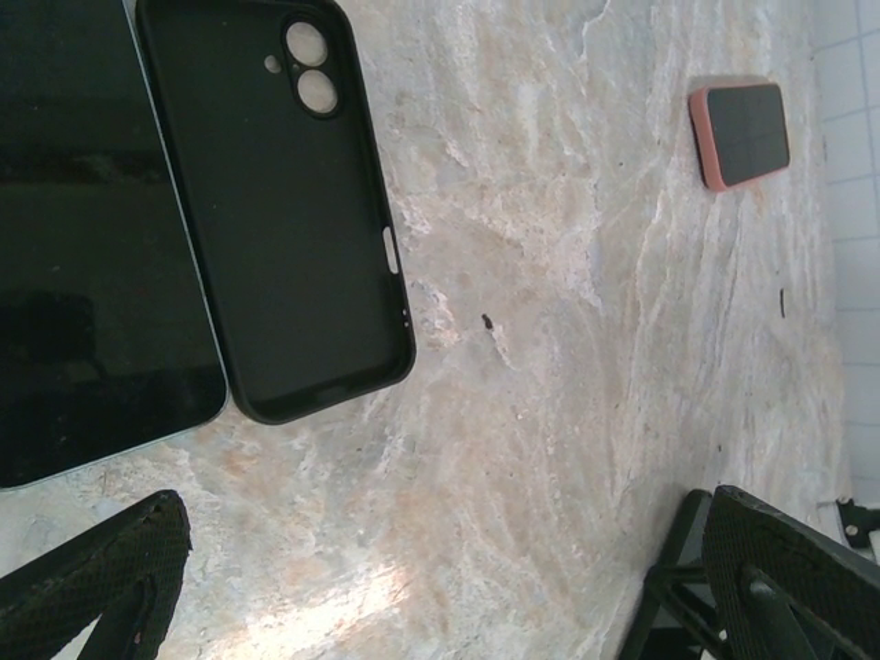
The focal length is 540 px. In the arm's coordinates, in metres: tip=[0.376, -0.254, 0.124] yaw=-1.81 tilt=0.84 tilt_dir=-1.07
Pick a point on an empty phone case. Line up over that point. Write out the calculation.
Empty phone case: pixel (275, 206)
Spot straight below the gripper: (232, 442)
Offset right in the image ≈ 0.013 m
Offset up in the image ≈ 0.083 m
Image right, in the arm's axes = (cos(yaw), sin(yaw)) = (cos(-1.81), sin(-1.81)) = (-0.237, -0.972)
Image up, in the arm's axes = (-sin(yaw), cos(yaw)) = (0.972, -0.237)
Move = offset right * image right + offset up * image up = 0.013 * (-0.237, -0.972) + 0.083 * (0.972, -0.237) = (0.078, -0.032) m
Target = tip + move = (0.376, -0.254) + (0.078, -0.032) = (0.454, -0.286) m
Distance to move = sqrt(0.078^2 + (-0.032)^2) = 0.084 m
Already lined up (within 0.02 m)? 0.084 >= 0.02, so no
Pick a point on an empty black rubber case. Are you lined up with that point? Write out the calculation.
Empty black rubber case: pixel (296, 234)
Spot straight below the gripper: (232, 442)
Offset right in the image ≈ 0.020 m
Offset up in the image ≈ 0.074 m
Image right, in the arm's axes = (cos(yaw), sin(yaw)) = (cos(-1.81), sin(-1.81)) = (-0.237, -0.972)
Image up, in the arm's axes = (-sin(yaw), cos(yaw)) = (0.972, -0.237)
Move = offset right * image right + offset up * image up = 0.020 * (-0.237, -0.972) + 0.074 * (0.972, -0.237) = (0.067, -0.037) m
Target = tip + move = (0.376, -0.254) + (0.067, -0.037) = (0.443, -0.291) m
Distance to move = sqrt(0.067^2 + (-0.037)^2) = 0.077 m
Lined up (within 0.02 m)? 0.077 >= 0.02, so no
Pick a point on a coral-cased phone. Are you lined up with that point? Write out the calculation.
Coral-cased phone: pixel (743, 131)
Spot straight below the gripper: (232, 442)
Offset right in the image ≈ 0.369 m
Offset up in the image ≈ 0.197 m
Image right, in the arm's axes = (cos(yaw), sin(yaw)) = (cos(-1.81), sin(-1.81)) = (-0.237, -0.972)
Image up, in the arm's axes = (-sin(yaw), cos(yaw)) = (0.972, -0.237)
Move = offset right * image right + offset up * image up = 0.369 * (-0.237, -0.972) + 0.197 * (0.972, -0.237) = (0.104, -0.405) m
Target = tip + move = (0.376, -0.254) + (0.104, -0.405) = (0.480, -0.659) m
Distance to move = sqrt(0.104^2 + (-0.405)^2) = 0.418 m
Lined up (within 0.02 m)? 0.418 >= 0.02, so no
